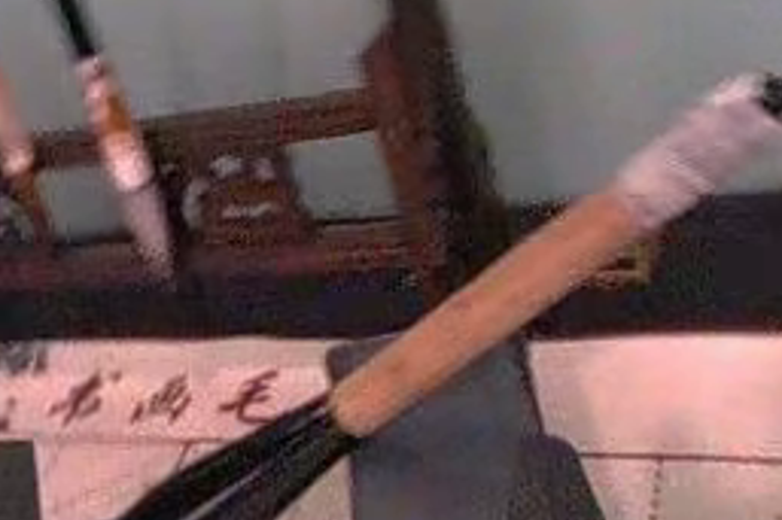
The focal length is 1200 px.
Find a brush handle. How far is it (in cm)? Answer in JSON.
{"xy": [731, 126], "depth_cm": 22.3}
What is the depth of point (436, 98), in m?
0.334
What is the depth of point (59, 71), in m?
0.541
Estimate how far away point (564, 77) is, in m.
0.450
